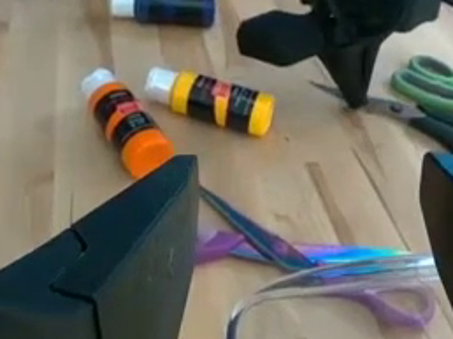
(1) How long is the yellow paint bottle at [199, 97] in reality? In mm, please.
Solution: In real life, the yellow paint bottle at [199, 97] is about 105 mm long.
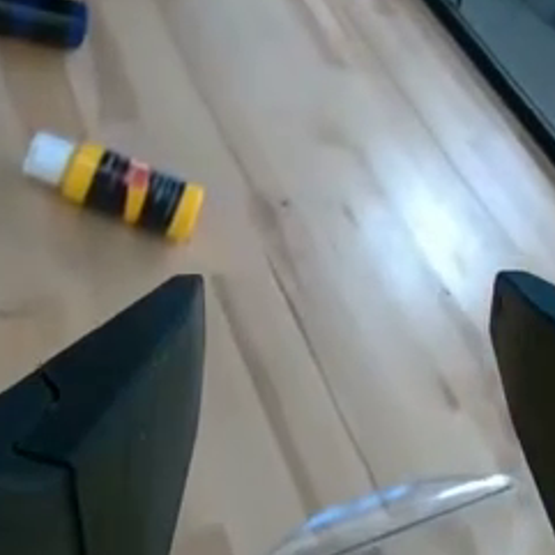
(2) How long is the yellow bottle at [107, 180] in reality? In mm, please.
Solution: In real life, the yellow bottle at [107, 180] is about 100 mm long.
